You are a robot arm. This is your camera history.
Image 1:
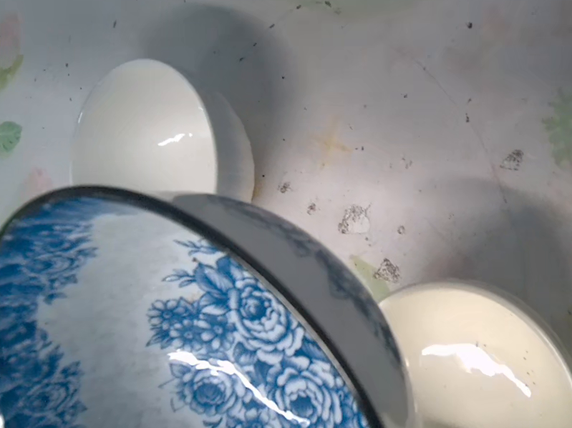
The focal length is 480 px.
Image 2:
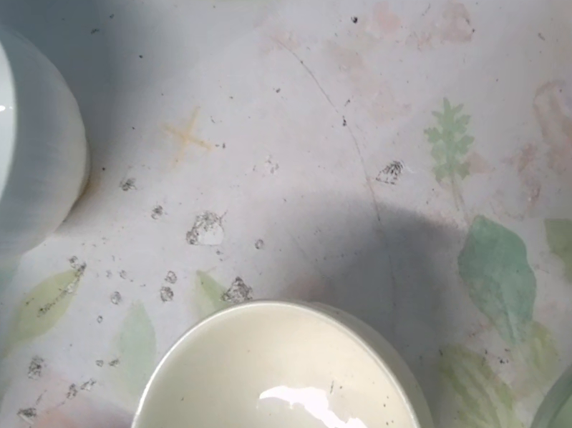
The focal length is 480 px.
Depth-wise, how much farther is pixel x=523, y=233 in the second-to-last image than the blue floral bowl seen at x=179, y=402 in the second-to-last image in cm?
8.3 centimetres.
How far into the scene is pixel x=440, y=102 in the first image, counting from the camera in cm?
26.3 centimetres.
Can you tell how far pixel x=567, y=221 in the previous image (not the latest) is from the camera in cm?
22.5 centimetres.
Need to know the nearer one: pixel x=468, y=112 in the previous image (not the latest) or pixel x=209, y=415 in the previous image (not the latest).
Pixel x=209, y=415 in the previous image (not the latest).
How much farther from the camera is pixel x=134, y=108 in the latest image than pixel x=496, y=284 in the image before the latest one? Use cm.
4.6 centimetres.
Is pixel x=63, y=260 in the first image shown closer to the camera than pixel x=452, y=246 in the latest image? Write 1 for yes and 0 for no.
1
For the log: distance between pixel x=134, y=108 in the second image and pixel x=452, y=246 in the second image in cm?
18.9 centimetres.
